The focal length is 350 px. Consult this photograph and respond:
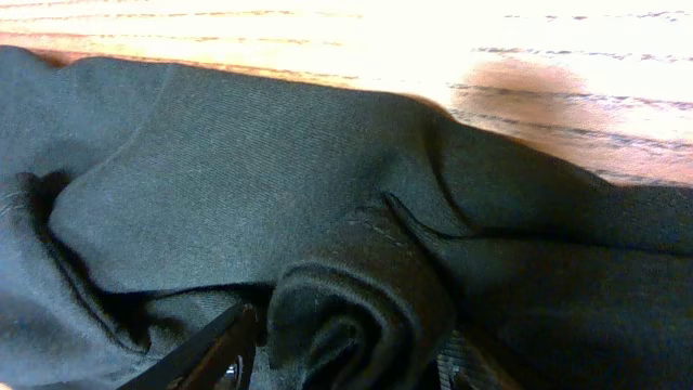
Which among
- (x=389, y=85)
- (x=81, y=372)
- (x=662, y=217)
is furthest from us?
(x=81, y=372)

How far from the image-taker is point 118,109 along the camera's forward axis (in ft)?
0.430

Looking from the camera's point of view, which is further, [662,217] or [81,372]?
[81,372]

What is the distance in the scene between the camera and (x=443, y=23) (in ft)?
0.292

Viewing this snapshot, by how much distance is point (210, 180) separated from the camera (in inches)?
4.34

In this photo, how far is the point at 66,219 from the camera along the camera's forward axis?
12.8cm

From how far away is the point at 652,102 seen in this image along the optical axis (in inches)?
2.98

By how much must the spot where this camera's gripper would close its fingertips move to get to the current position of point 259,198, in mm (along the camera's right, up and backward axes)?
(-25, 33, -9)

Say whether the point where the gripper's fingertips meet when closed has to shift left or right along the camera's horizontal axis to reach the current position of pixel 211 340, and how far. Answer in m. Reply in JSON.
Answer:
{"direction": "left", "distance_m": 0.026}

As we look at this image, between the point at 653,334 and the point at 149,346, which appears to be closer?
the point at 653,334

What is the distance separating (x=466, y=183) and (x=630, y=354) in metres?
0.052

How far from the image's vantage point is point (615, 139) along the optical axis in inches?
3.13

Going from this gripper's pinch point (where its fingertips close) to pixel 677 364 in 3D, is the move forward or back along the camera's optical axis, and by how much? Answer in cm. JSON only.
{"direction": "back", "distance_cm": 1.9}

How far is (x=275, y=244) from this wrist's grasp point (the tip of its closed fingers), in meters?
0.029

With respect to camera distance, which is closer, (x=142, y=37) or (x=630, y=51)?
(x=630, y=51)

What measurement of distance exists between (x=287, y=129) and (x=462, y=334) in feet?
0.227

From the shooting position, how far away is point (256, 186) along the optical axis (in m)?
0.104

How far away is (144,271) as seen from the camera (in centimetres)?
11.6

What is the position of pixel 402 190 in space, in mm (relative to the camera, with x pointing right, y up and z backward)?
(15, 1, -92)

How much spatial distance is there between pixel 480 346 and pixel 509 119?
54mm

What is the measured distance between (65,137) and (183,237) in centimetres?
8.1

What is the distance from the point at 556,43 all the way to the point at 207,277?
4.47 inches

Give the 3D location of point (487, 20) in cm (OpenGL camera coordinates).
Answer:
(3.5, 4.2, -8.5)

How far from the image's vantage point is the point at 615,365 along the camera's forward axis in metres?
0.079

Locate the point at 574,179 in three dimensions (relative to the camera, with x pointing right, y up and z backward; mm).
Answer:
(54, 3, -81)

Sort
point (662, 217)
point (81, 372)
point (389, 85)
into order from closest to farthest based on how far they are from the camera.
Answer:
1. point (662, 217)
2. point (389, 85)
3. point (81, 372)
